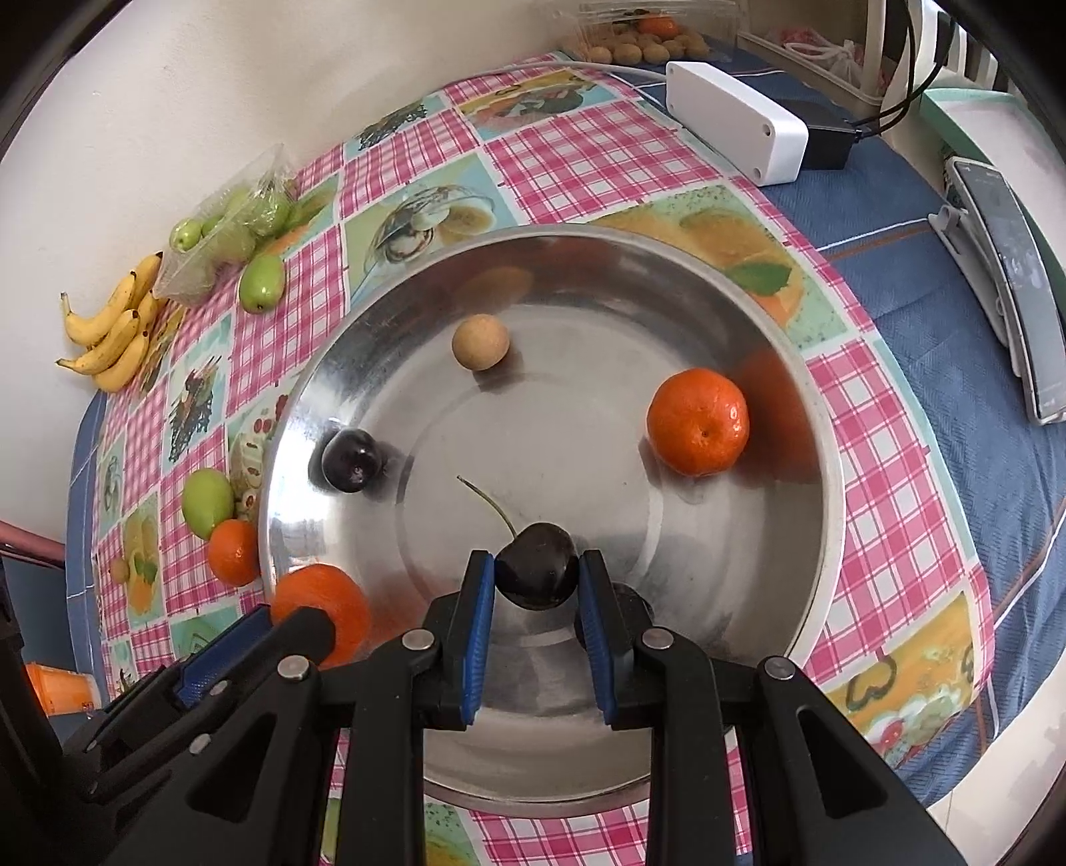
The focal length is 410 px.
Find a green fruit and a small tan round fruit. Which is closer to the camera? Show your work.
Green fruit: pixel (260, 290), depth ~ 22.8 cm
Small tan round fruit: pixel (479, 341), depth ~ 16.5 cm
Compare the depths: 16.5 < 22.8
Closer: small tan round fruit
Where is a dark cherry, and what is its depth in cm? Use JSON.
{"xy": [353, 461], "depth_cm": 16.8}
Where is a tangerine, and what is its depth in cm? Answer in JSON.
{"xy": [697, 413], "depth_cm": 12.4}
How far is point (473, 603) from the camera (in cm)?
9.2
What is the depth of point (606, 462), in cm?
15.9
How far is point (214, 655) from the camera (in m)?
0.103
